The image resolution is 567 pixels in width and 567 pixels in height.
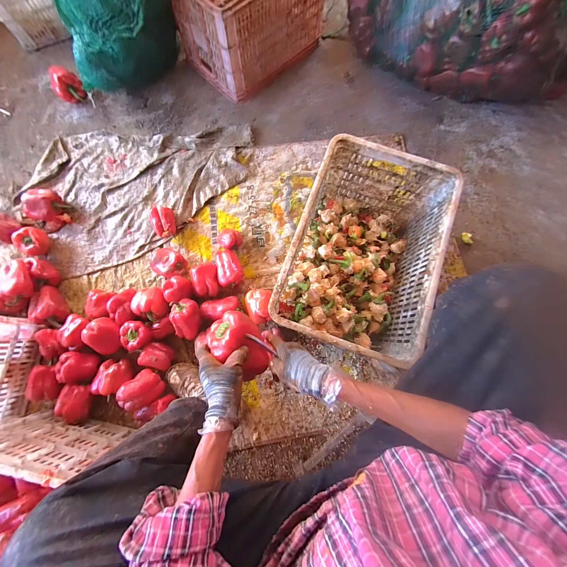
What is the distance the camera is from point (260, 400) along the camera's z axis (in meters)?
0.785

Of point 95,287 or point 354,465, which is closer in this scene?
point 354,465

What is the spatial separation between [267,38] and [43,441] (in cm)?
143.3

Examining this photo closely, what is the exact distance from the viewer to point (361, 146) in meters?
0.660

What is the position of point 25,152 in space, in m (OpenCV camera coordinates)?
(-1.000, -0.506, 0.966)

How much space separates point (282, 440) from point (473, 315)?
65.1 cm

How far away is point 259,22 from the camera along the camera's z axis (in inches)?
33.61

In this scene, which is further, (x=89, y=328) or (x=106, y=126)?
(x=106, y=126)

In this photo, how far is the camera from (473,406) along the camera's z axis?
0.363 metres

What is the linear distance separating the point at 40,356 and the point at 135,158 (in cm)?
75.4

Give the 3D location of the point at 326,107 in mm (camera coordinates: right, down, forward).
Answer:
(181, -737, 1045)

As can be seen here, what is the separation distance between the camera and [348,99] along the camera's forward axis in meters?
1.059

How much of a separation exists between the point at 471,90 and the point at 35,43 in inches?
71.41

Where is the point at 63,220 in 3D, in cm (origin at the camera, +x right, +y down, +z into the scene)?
(-79.0, -22.6, 89.3)

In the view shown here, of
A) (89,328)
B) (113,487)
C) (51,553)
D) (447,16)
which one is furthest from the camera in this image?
(447,16)

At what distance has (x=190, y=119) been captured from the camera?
1009mm

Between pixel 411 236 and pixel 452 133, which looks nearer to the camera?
pixel 411 236

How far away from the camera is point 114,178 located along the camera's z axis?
3.098 feet

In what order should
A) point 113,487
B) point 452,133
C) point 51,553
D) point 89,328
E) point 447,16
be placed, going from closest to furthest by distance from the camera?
1. point 51,553
2. point 113,487
3. point 89,328
4. point 447,16
5. point 452,133

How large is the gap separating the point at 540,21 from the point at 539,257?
29.20 inches

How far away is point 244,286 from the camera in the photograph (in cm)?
86.1

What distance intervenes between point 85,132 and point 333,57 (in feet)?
3.579

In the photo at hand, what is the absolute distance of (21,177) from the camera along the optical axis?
37.21 inches
